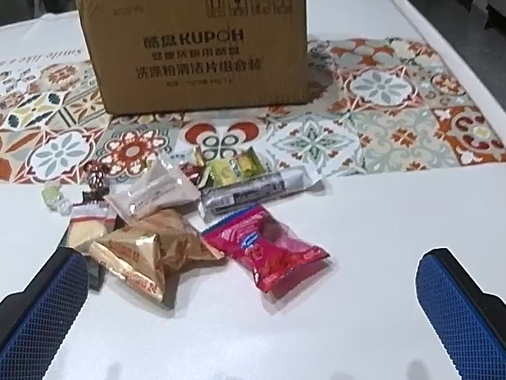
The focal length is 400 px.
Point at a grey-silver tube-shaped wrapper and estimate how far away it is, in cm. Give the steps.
Position in the image: (253, 191)
Edges: (202, 208), (316, 172)
Apparent size = √((316 − 202)² + (208 − 172)²) = 120 px
Real size ≈ 10.0 cm
Depth = focal length × real size / apparent size = 400 × 10.0 / 120 = 33.3 cm
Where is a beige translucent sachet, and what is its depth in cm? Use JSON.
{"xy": [155, 191], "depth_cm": 31.5}
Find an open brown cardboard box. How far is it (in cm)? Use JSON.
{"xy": [197, 38], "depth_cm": 39.5}
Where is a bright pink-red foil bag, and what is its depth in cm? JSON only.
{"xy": [269, 247], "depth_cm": 26.7}
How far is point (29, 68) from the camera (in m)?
0.623
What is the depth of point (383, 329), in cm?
23.3
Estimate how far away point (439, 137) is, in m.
0.382
